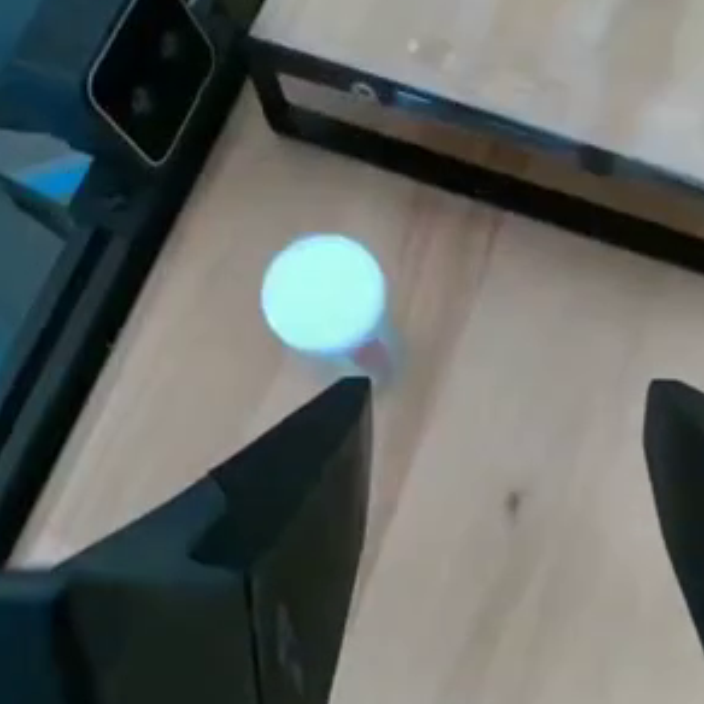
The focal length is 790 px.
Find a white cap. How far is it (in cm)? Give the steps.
Pixel: (326, 290)
Edge pixels: (261, 295), (384, 295)
Size in pixels = 384 - 261 = 123 px
Actual size ≈ 2.6 cm
Distance from the camera = focal length · actual size / size in pixels = 790 · 2.6 / 123 = 16.7 cm
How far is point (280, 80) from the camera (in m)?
0.215
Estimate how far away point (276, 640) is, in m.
0.063
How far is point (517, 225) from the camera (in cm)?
23.6
